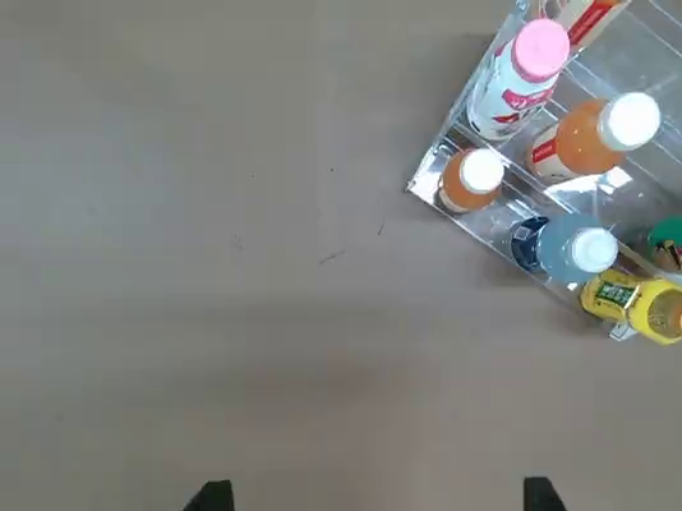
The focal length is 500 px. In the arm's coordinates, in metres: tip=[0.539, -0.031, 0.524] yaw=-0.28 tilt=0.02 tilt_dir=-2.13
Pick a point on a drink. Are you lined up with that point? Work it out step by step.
Drink: at (589, 143)
Going straight down, the gripper lands at: (407, 296)
Error right in the picture ≈ 0.149 m
Error up in the picture ≈ 0.150 m
Picture right, in the arm's axes = (cos(yaw), sin(yaw)) = (cos(-0.28), sin(-0.28)) = (0.961, -0.276)
Picture up, in the arm's axes = (-sin(yaw), cos(yaw)) = (0.276, 0.961)
Move = error right × picture right + error up × picture up = 0.149 × (0.961, -0.276) + 0.150 × (0.276, 0.961) = (0.185, 0.103) m
Goal = tip + move = (0.539, -0.031) + (0.185, 0.103) = (0.724, 0.072) m
Length of the move = √(0.185² + 0.103²) = 0.212 m
Lined up (within 0.02 m)? 0.212 ≥ 0.02, so no
